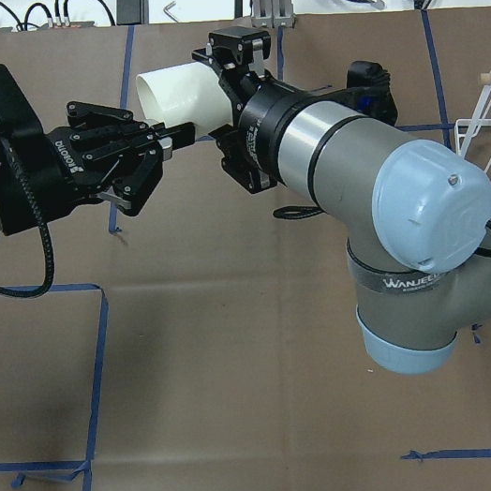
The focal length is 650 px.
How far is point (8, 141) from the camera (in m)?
0.447
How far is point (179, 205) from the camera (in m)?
0.942
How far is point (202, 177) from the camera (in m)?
0.956
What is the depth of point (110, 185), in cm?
55.0
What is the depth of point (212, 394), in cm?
82.9
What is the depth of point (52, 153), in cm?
51.1
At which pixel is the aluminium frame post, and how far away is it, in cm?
(272, 8), 103.6 cm
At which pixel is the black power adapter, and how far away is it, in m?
(132, 3), 1.198 m
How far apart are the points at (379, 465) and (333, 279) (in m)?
0.247
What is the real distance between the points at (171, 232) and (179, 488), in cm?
35.0
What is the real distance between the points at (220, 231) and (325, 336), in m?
0.212
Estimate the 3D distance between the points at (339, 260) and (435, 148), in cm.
48.1
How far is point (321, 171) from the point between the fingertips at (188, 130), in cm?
18.9
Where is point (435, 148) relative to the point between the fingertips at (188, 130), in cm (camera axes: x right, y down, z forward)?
17.8, 5.5, -18.0
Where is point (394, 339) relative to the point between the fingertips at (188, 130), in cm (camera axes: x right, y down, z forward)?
16.8, 18.2, -9.9
